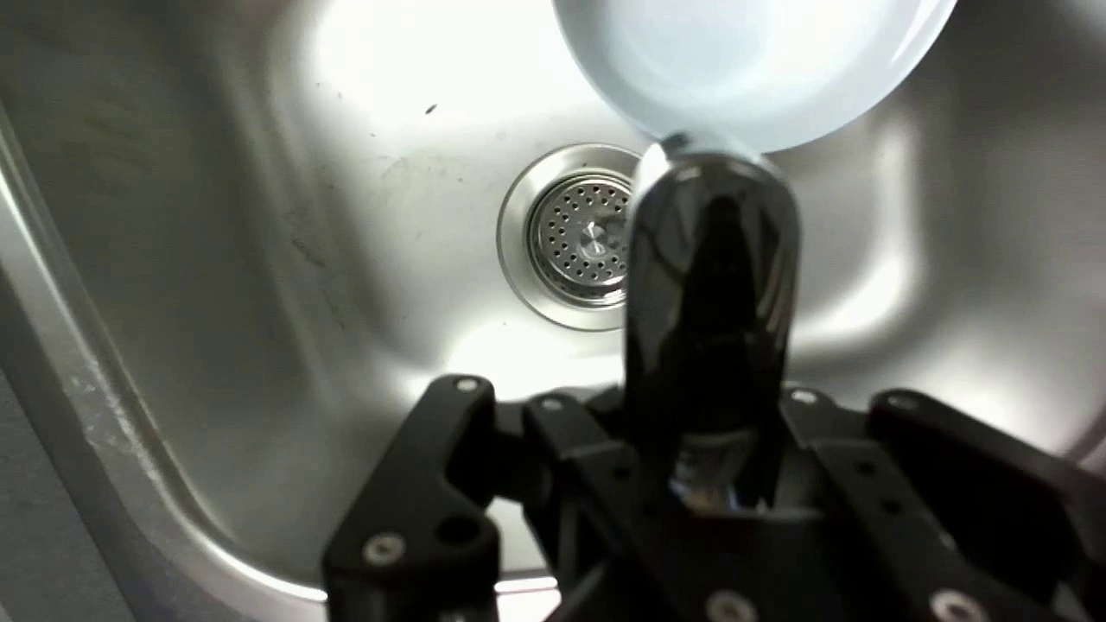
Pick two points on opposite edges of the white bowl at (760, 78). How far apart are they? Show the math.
Actual size ≈ 14.2 cm
Edges: (585, 76), (906, 76)
Size in pixels = 906 − 585 = 321 px
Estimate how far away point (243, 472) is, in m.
0.329
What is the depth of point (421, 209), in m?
0.390
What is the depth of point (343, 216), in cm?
39.4
